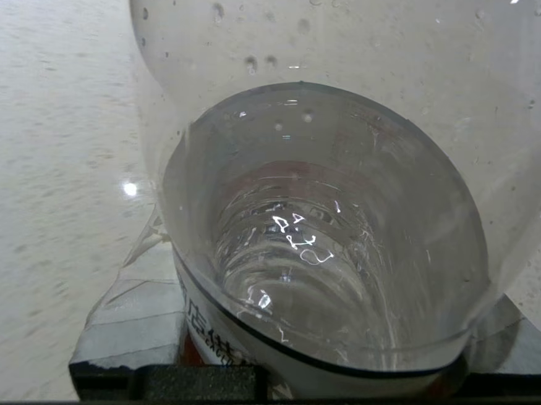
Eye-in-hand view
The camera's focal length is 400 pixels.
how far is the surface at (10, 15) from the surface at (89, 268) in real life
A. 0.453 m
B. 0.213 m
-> B. 0.213 m
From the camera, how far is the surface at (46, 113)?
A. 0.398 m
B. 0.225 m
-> B. 0.225 m
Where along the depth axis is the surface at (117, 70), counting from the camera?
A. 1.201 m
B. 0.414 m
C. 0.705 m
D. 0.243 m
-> D. 0.243 m
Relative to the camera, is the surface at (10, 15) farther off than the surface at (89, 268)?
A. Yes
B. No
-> A. Yes
